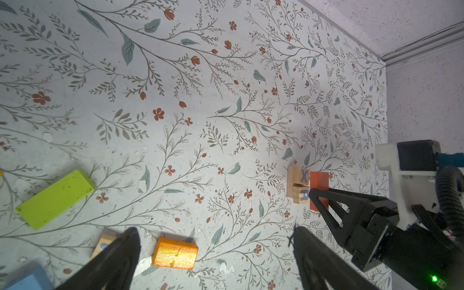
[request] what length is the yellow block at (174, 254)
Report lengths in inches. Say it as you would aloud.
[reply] Two inches
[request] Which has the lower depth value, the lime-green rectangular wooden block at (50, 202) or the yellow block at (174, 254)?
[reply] The lime-green rectangular wooden block
